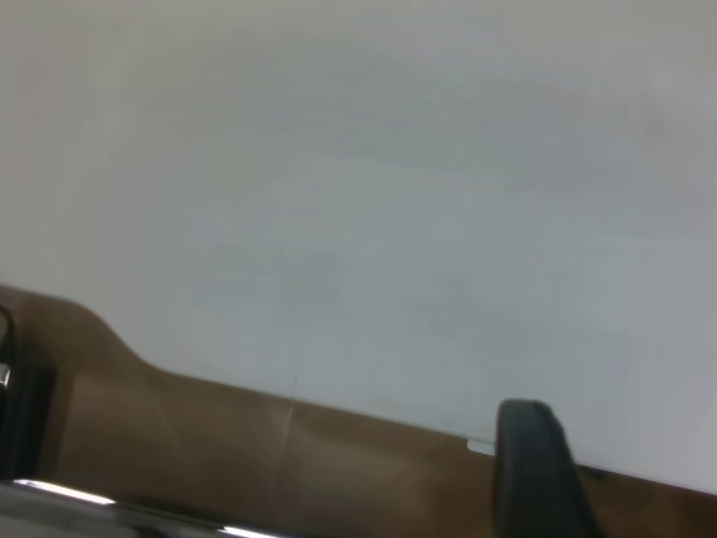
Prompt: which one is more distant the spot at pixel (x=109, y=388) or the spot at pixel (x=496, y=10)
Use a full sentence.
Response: Of the pair the spot at pixel (x=109, y=388) and the spot at pixel (x=496, y=10), the one farther out is the spot at pixel (x=109, y=388).

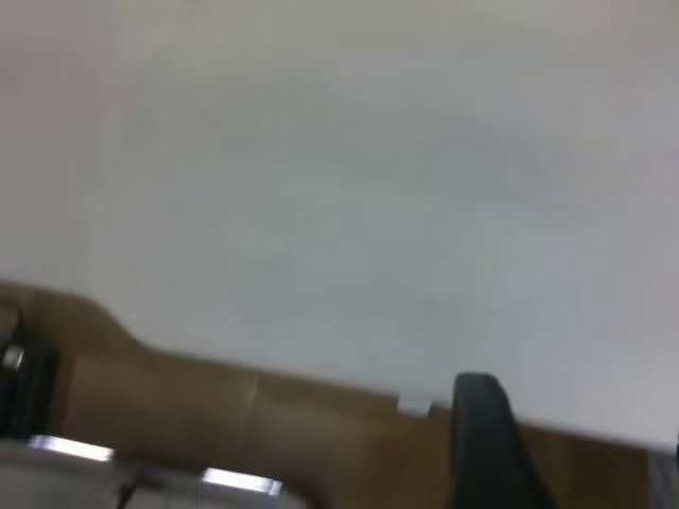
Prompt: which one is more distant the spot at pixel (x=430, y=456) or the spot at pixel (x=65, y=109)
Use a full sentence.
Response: Of the pair the spot at pixel (x=430, y=456) and the spot at pixel (x=65, y=109), the one farther out is the spot at pixel (x=430, y=456).

